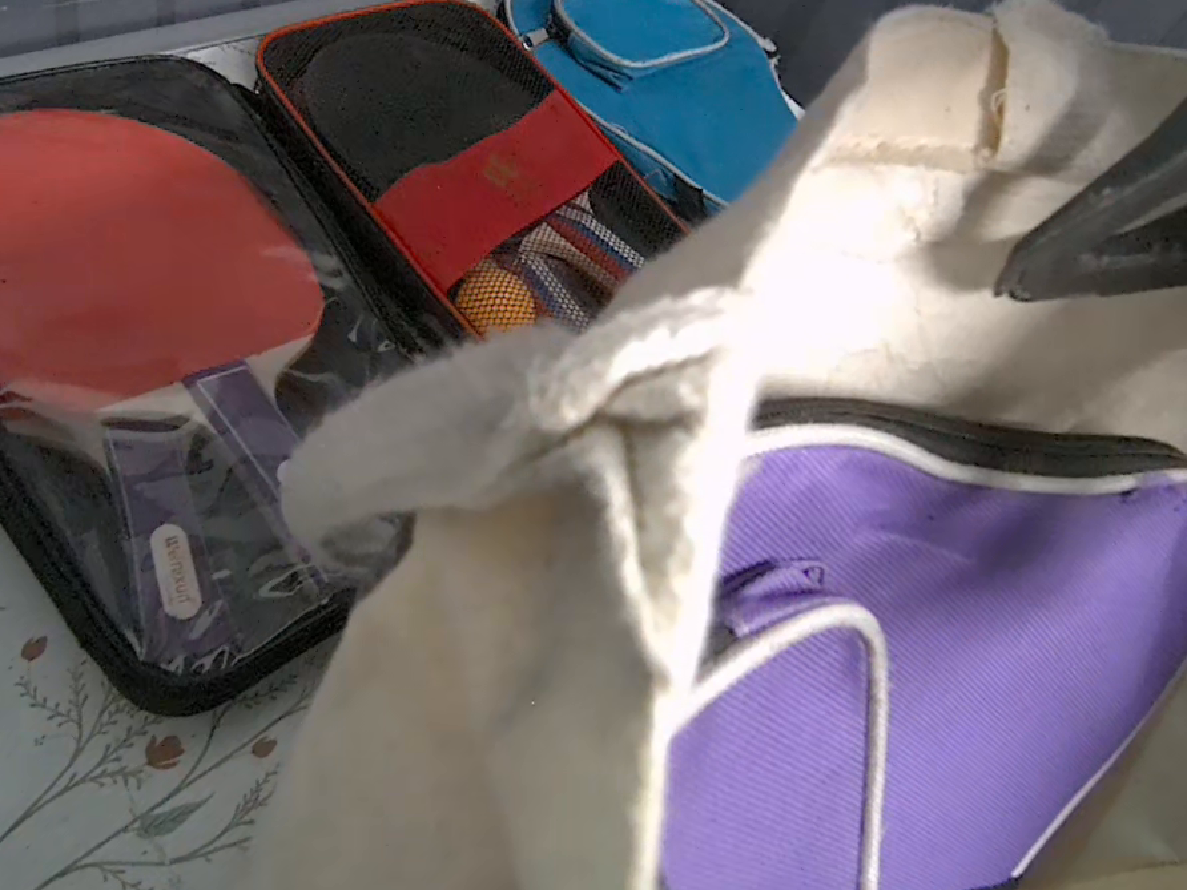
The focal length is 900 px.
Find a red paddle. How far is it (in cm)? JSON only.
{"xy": [104, 266], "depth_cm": 36.3}
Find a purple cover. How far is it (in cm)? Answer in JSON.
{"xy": [1035, 593], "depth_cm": 18.8}
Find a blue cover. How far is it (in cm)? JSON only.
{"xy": [644, 51], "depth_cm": 58.7}
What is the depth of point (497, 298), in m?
0.42
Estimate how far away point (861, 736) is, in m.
0.17
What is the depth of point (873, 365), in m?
0.18
